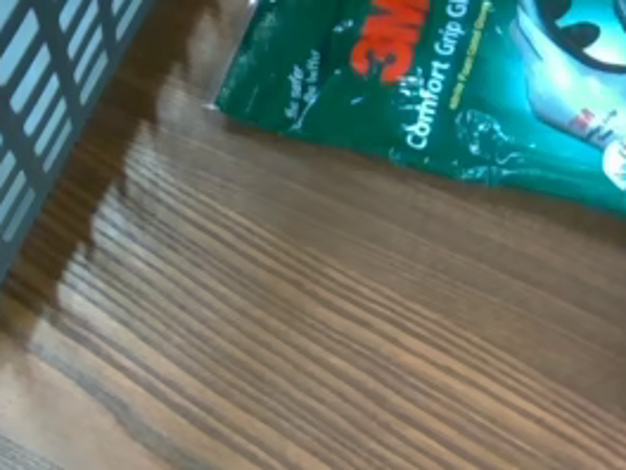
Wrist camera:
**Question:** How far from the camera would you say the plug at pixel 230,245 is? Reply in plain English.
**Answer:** No plug in view, so I can't say.

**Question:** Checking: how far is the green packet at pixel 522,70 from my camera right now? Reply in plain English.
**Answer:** The picture puts the green packet at pixel 522,70 at a depth of 0.400m.

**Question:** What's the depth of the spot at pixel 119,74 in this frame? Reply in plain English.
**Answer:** The depth of the spot at pixel 119,74 is 0.412m.

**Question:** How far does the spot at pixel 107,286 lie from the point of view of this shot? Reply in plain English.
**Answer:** The distance from the camera to the spot at pixel 107,286 is 0.379m.

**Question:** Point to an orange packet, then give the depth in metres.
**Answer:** I can't tell, because I don't see any orange packet.

